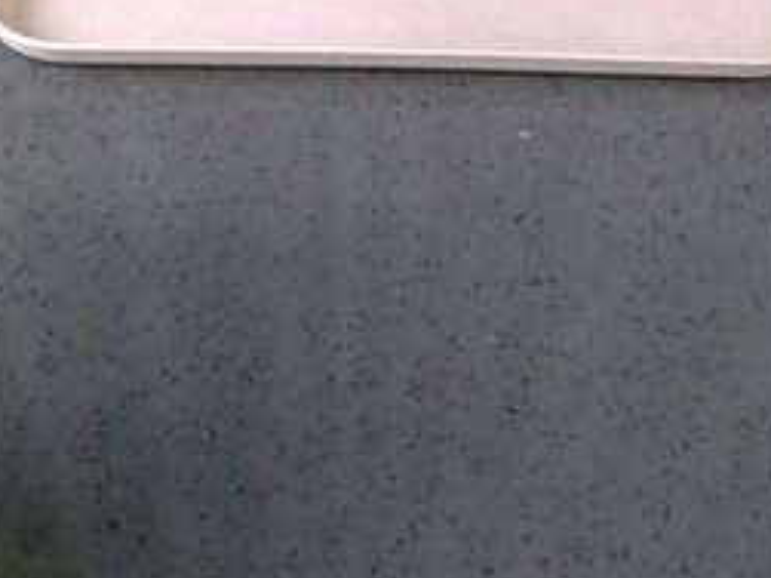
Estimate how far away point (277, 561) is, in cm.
31.6
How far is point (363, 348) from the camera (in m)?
0.355
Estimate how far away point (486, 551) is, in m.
0.317
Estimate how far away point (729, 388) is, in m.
0.351
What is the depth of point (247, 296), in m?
0.367
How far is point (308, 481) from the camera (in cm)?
33.0
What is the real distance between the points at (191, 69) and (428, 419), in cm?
16.4
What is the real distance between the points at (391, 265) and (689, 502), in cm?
11.1
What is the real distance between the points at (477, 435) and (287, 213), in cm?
9.6
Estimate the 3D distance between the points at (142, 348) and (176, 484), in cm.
4.5
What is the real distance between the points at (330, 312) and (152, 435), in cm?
6.6
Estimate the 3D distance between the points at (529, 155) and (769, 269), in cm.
8.5
